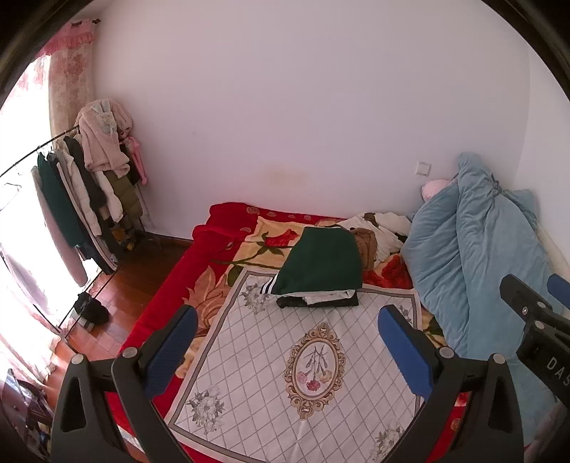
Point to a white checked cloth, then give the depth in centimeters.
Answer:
[285,374], 62.8 centimeters

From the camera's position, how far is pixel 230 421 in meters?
0.484

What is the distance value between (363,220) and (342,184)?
0.251 meters

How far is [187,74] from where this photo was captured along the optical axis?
0.868 meters

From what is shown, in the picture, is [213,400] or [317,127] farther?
[317,127]

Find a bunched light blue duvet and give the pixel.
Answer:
[474,256]

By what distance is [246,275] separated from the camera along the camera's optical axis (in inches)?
38.02

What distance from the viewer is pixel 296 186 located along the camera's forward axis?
124.4 cm

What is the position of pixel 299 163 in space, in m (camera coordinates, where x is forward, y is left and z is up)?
(1.144, -0.078, 0.425)

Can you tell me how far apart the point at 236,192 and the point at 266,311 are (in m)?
0.849

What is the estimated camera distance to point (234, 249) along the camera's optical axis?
1.086 meters

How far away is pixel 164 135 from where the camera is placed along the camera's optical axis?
1.178m

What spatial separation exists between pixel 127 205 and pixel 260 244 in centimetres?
98.5

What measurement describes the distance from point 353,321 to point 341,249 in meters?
0.302

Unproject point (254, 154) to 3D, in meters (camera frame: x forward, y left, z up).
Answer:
(1.171, 0.178, 0.494)

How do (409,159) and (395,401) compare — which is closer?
(395,401)

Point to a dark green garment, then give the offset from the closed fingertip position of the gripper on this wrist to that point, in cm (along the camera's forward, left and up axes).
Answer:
(321, 262), offset (70.3, -13.9, -5.1)

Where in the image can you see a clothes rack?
(82, 192)

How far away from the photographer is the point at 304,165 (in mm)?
1148

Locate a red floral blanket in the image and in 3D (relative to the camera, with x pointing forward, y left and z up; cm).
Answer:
(171,285), at (85.6, 51.1, -20.2)

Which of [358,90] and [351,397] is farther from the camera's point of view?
[358,90]

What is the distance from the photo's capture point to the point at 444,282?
75.6cm
